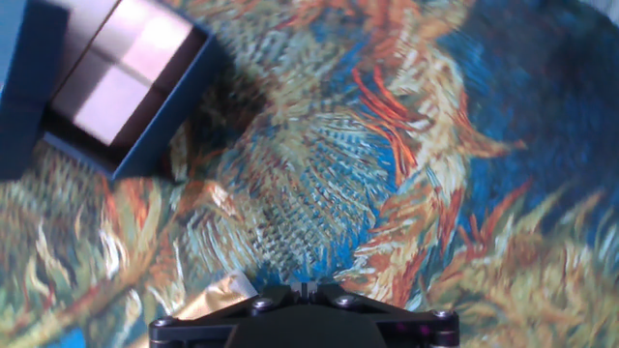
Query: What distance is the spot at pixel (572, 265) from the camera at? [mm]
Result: Approx. 438 mm
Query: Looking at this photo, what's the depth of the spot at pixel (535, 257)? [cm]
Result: Approx. 43.7 cm
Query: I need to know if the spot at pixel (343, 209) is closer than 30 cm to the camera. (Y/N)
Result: N
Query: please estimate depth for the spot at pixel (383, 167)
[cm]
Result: Approx. 43.0 cm
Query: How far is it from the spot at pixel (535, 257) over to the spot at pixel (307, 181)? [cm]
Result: Approx. 23.9 cm
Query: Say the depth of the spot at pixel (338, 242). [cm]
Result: Approx. 42.8 cm
